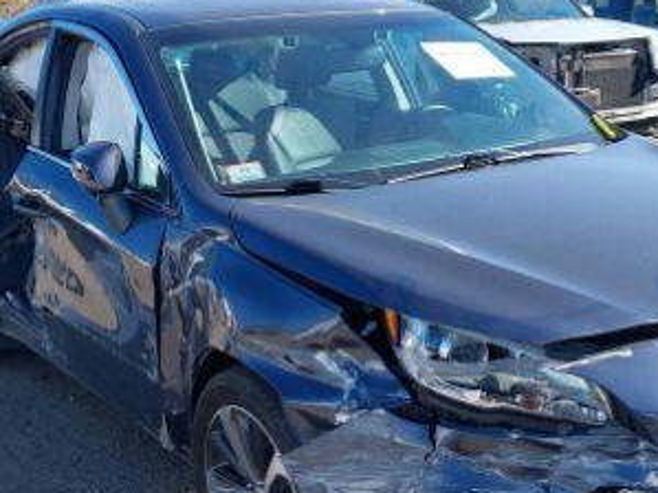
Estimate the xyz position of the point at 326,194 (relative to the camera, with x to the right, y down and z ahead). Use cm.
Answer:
(0, -16, 371)

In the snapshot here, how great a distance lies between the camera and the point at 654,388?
2.65 meters

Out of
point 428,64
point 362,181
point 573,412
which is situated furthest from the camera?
point 428,64

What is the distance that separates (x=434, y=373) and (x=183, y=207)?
1.21 metres

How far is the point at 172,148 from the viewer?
391cm

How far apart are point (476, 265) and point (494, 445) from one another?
525 mm

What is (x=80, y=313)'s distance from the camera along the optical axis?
15.0 feet

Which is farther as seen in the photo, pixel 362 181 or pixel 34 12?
pixel 34 12

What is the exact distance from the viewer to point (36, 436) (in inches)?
203

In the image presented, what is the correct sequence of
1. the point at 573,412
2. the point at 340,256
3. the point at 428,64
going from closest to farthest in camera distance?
the point at 573,412, the point at 340,256, the point at 428,64

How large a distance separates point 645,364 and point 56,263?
2.74m

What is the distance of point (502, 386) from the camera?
9.12ft

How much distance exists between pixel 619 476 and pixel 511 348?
0.39 meters

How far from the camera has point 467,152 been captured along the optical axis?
4.08 meters

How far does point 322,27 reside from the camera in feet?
14.9

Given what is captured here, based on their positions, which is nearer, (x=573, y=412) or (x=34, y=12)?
(x=573, y=412)

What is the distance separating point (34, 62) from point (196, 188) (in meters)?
1.85

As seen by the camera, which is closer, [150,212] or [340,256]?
[340,256]

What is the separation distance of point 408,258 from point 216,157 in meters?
1.00

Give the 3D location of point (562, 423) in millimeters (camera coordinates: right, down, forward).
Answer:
(540, 410, 2710)

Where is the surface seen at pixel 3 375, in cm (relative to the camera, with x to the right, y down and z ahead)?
(-158, 63, 599)

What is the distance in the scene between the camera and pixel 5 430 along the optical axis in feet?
17.3

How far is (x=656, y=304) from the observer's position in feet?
9.20
